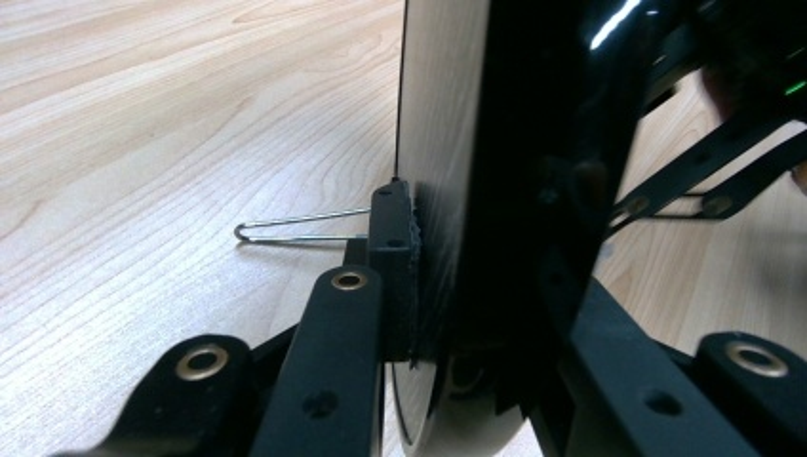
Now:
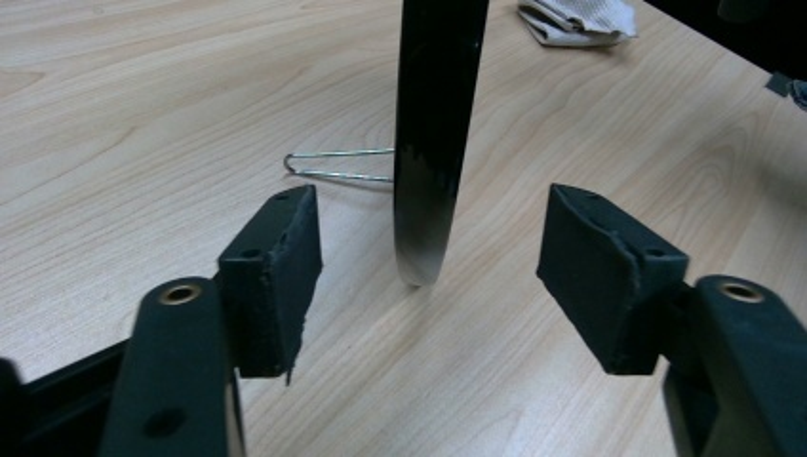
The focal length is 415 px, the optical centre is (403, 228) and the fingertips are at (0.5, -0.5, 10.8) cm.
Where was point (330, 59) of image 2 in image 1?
[273, 87]
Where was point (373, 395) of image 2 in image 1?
out of view
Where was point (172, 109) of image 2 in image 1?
[87, 171]
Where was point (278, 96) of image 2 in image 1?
[218, 140]
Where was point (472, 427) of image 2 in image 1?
out of view
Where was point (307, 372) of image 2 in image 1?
out of view
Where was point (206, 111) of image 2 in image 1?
[131, 169]
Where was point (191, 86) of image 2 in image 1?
[108, 137]
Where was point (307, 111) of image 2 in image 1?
[254, 156]
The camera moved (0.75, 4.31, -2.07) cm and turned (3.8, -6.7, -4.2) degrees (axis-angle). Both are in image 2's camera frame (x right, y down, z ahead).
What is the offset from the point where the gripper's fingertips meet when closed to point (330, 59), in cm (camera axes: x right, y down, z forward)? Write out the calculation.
Same point in image 1: (273, 87)
Lens distortion: small
Without the rotation = (273, 87) rotated by (-3.8, 6.7, 4.2) degrees = (336, 114)
Parallax in y = 114 − 59 = 55 px
Pixels from centre = 114 − 228 = -114 px
Depth = (focal length × move down − pixels from centre × move ahead) ÷ parallax = (415 × 4.31 − (-114) × (-2.07)) ÷ 55 = (1788.65 − 235.98) ÷ 55 = 1552.67 ÷ 55 = 28.2 cm
Right of the camera = (x − centre x) × depth ÷ focal length = (330 − 403) × 28.2 ÷ 415 = -5.0 cm
Down from the camera = (y − centre y) × depth ÷ focal length = (59 − 228) × 28.2 ÷ 415 = -11.5 cm
From the fingertips = (right, down, depth) − fingertips = (-5.0, -11.5, 28.2) − (0.5, -0.5, 10.8) = (-5.5, -11.0, 17.4) cm
Between the fingers? no
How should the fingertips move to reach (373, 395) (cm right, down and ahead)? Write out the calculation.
Same point in image 1: out of view, so can't triangulate
Depth by eye ≈ 16.6 cm
Right of the camera = (x − centre x) × depth ÷ focal length = (373 − 403) × 16.6 ÷ 415 = -1.2 cm
Down from the camera = (y − centre y) × depth ÷ focal length = (395 − 228) × 16.6 ÷ 415 = 6.7 cm
From the fingertips = (right, down, depth) − fingertips = (-1.2, 6.7, 16.6) − (0.5, -0.5, 10.8) = (-1.7, 7.2, 5.8) cm
Between the fingers? no
